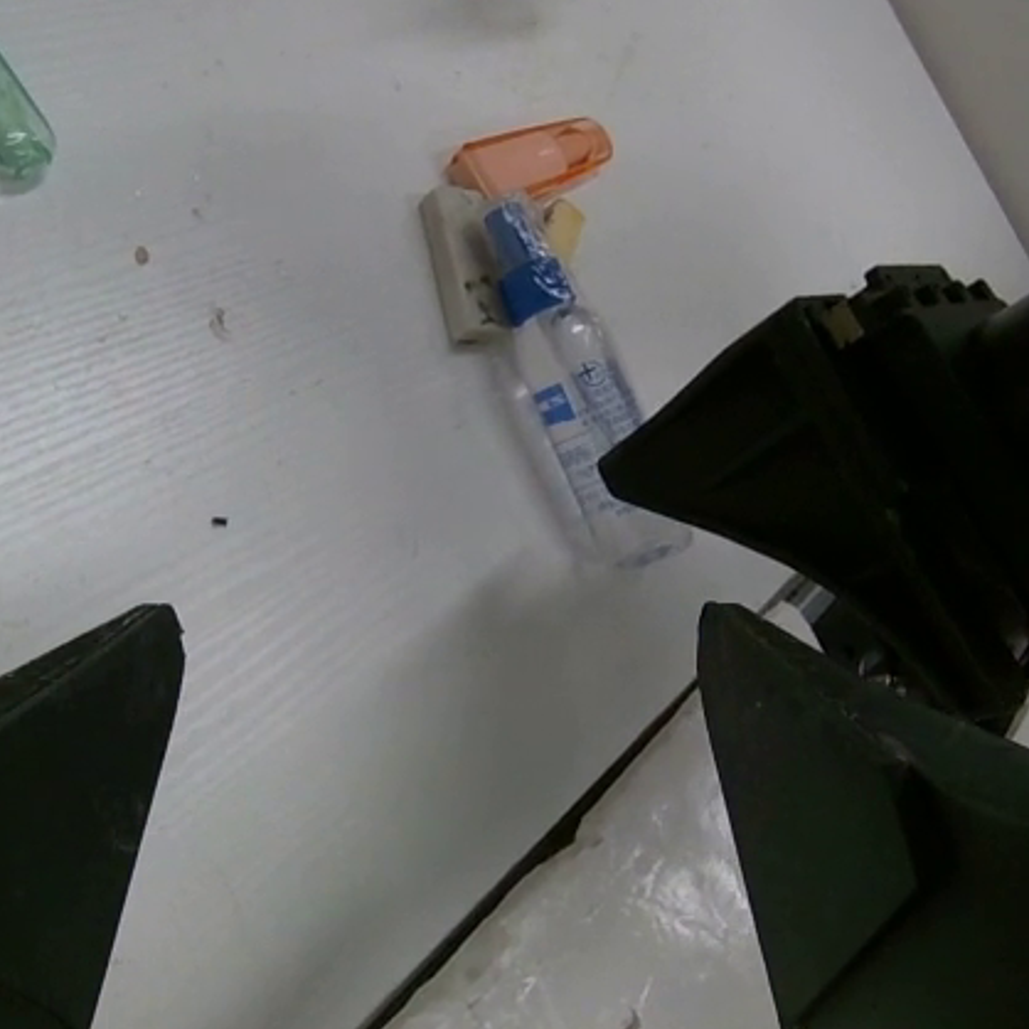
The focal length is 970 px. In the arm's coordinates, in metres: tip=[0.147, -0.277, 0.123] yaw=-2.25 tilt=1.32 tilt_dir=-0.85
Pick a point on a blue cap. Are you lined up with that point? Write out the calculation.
Blue cap: pixel (537, 284)
Spot straight below the gripper: (187, 731)
Error right in the picture ~ 0.091 m
Error up in the picture ~ 0.150 m
Picture right, in the arm's axes = (cos(yaw), sin(yaw)) = (cos(-2.25), sin(-2.25)) = (-0.628, -0.778)
Picture up, in the arm's axes = (-sin(yaw), cos(yaw)) = (0.778, -0.628)
Move = error right * picture right + error up * picture up = 0.091 * (-0.628, -0.778) + 0.150 * (0.778, -0.628) = (0.060, -0.165) m
Goal = tip + move = (0.147, -0.277) + (0.060, -0.165) = (0.207, -0.442) m
Distance to move = sqrt(0.060**2 + (-0.165)**2) = 0.176 m
Lined up (within 0.02 m)? 0.176 >= 0.02, so no
